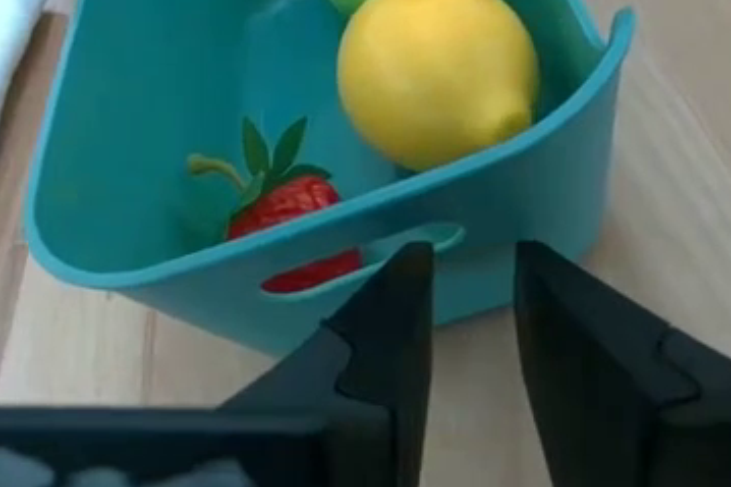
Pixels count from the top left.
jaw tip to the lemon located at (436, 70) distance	0.037 m
